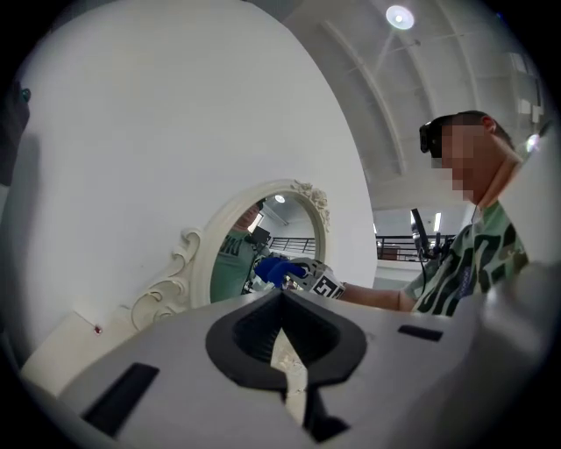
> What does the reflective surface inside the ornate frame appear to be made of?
It appears to be made of mirrored glass.
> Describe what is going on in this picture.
A fisheye view from a gripper shows a white wall with an ornate framed mirror in front of it. To the right, a person in a green and white patterned shirt with a device strapped to their head reaches toward the mirror area, where a gripper with blue tips can be seen. The ceiling above is white with round lights.
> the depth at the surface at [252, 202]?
Roughly 37.8 cm.
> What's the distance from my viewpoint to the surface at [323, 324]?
Roughly 6.3 cm.
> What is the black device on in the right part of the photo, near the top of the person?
The black device is on the person's head, at the forehead.
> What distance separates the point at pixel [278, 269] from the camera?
Roughly 41.2 cm.
